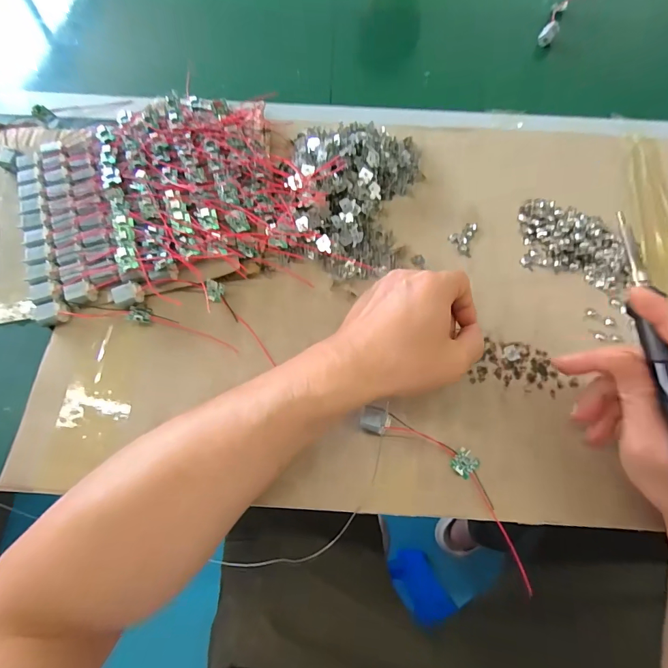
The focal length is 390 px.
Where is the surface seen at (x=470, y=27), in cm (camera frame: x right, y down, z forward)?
(37.3, -83.7, 107.5)

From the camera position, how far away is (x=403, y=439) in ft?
1.027

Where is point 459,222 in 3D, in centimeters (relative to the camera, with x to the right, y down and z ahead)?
(12.7, -11.3, 39.8)

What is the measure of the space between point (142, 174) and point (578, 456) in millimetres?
461

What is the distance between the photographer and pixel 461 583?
0.847m

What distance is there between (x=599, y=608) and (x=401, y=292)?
42.6 centimetres

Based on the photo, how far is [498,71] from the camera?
3.724 feet

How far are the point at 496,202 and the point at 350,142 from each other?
16.4 centimetres

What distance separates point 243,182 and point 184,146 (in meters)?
0.076

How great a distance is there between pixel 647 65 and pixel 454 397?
3.725 feet

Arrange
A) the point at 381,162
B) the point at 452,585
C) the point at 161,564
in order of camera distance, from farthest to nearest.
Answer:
1. the point at 452,585
2. the point at 381,162
3. the point at 161,564

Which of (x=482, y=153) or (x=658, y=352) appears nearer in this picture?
(x=658, y=352)

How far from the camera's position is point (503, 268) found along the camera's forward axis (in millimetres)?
381

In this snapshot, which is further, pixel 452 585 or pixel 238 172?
pixel 452 585

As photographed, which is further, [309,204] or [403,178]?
[403,178]

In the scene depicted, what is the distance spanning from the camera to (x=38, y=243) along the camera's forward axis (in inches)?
14.22

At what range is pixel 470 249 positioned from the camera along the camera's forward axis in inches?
15.24

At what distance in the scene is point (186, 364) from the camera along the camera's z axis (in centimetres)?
34.0

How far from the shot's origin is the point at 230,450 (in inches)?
9.77

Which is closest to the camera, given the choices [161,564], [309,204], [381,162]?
[161,564]

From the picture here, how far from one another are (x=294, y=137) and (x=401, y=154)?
0.394ft

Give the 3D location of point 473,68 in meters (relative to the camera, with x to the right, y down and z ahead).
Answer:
(0.406, -0.774, 1.147)

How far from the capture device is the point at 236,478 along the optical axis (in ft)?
0.824
